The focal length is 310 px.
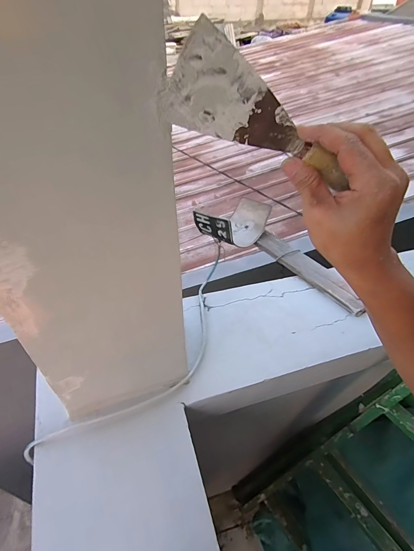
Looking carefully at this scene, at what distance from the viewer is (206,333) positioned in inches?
23.26

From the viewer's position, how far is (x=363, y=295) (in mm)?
272

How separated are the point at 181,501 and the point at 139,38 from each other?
513 mm

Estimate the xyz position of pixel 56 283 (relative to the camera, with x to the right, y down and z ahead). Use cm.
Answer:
(-15.6, 0.8, 31.9)

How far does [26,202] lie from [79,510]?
385 mm

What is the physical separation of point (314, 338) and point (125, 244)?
1.410ft

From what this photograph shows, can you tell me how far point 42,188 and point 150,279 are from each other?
5.75 inches

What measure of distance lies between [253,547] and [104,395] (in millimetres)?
1015

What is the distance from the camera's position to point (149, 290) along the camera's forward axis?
0.370m

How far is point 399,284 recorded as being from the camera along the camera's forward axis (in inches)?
10.21

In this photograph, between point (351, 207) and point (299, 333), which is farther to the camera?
point (299, 333)

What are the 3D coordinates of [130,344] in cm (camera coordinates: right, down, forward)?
(-10.8, 9.6, 43.1)

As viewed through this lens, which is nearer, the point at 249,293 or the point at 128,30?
the point at 128,30

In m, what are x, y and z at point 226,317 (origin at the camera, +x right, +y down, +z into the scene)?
(0.040, 0.085, 0.623)

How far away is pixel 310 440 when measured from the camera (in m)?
0.904

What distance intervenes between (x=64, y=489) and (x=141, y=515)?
10.7cm

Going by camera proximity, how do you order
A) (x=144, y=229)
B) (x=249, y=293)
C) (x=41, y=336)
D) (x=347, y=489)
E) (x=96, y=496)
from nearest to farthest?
(x=144, y=229), (x=41, y=336), (x=96, y=496), (x=249, y=293), (x=347, y=489)

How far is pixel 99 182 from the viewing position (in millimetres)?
273

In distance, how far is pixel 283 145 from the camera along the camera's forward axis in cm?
26.0

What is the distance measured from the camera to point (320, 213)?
0.246 meters

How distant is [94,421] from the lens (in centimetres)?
47.3

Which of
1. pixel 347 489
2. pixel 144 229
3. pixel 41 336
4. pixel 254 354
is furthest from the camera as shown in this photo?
pixel 347 489

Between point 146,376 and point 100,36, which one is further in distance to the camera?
point 146,376
